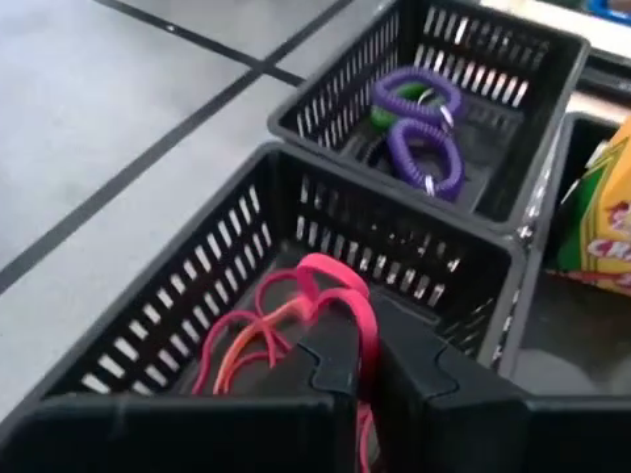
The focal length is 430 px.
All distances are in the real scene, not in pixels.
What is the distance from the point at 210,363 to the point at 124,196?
138.8 cm

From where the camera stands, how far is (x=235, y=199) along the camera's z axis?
171mm

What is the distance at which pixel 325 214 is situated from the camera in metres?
0.190

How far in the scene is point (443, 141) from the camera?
9.66 inches

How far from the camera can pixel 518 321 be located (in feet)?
0.451

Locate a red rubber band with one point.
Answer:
(331, 296)

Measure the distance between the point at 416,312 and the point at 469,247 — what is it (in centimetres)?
4.7

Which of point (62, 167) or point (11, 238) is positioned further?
point (62, 167)

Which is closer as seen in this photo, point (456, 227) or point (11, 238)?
point (456, 227)

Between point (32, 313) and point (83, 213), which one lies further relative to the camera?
point (83, 213)

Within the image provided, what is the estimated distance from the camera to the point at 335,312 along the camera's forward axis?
0.303ft

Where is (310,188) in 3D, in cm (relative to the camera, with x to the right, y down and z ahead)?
(-0.2, -2.1, 18.4)

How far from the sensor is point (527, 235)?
17.2cm

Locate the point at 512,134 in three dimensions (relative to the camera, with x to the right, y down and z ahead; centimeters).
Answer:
(12.2, -6.3, 26.3)

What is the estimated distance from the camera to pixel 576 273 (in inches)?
7.87

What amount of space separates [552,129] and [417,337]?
159mm

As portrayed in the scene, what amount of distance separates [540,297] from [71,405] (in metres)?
0.210

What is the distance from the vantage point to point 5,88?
174.1cm
